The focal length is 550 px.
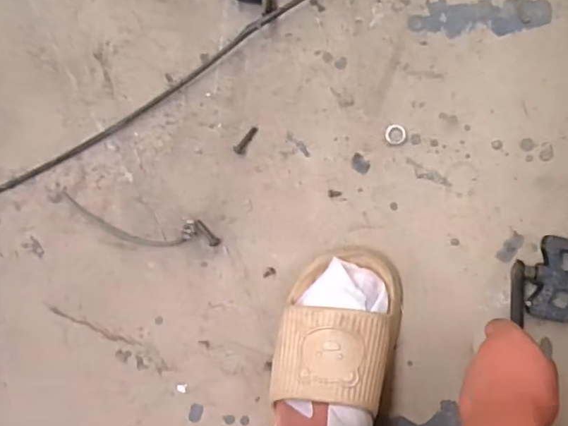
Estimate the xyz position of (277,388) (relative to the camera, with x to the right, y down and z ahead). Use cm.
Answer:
(-0.5, 17.4, 53.8)

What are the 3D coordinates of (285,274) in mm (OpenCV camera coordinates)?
(4, 67, 590)

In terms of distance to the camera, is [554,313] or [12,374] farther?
[12,374]

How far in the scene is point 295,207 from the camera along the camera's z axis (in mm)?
593

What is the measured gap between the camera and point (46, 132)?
65.3cm

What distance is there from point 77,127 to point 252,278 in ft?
0.821

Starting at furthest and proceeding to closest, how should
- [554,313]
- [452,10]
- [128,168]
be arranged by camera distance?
[128,168]
[452,10]
[554,313]

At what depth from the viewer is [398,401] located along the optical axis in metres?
0.567

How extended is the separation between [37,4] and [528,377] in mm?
630

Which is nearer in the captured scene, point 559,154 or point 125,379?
point 559,154

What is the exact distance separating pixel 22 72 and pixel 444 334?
539 millimetres

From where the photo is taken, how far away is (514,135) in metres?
0.555

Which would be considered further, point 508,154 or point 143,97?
point 143,97

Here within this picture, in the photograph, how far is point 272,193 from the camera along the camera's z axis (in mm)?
599

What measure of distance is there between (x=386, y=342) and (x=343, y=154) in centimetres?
20.3

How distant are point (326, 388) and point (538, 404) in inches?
7.64

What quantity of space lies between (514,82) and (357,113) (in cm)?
16.9

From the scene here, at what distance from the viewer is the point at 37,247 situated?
25.51 inches

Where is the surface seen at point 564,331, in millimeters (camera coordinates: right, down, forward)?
(298, 126, 538)

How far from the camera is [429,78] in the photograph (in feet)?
1.883

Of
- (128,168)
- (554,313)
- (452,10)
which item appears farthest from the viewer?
(128,168)

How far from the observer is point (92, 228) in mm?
637

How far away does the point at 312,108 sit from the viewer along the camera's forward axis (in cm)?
59.6
